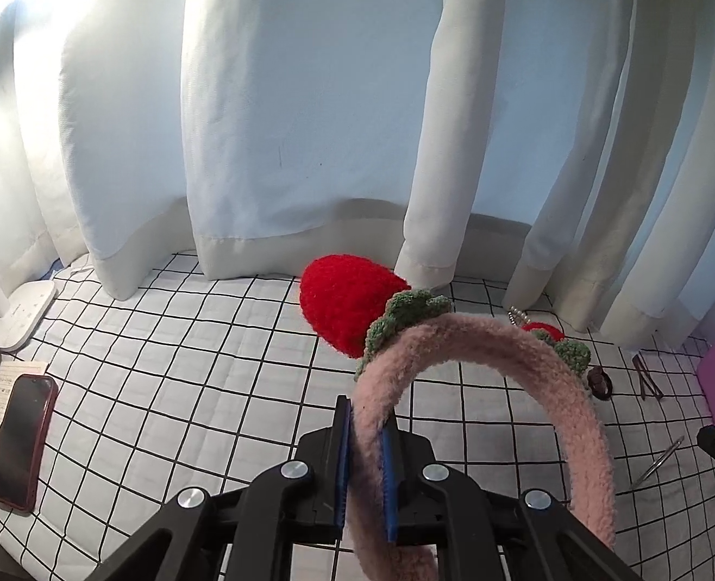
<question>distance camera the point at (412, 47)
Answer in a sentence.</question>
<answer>The camera is 24.0cm from the point at (412, 47).</answer>
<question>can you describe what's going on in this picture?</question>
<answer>a black two-fingered gripper is holding a fuzzy pink headband with red and green strawberry-like decorations over a table with a white and black grid cloth. a phone lies on the left and a few small items are scattered on the right. white curtains hang along the back.</answer>
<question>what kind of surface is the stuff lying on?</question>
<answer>a white cloth with a black grid pattern</answer>
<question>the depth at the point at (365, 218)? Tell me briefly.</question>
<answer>Close to 37.4cm.</answer>
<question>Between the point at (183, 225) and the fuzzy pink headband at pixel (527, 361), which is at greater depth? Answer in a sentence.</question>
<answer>It's the point at (183, 225).</answer>
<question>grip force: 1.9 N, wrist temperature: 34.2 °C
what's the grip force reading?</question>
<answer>1.9 N</answer>
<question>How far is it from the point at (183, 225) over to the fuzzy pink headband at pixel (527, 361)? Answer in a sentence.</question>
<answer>I get 42.7cm.</answer>
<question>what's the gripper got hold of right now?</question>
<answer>a fuzzy pink headband</answer>
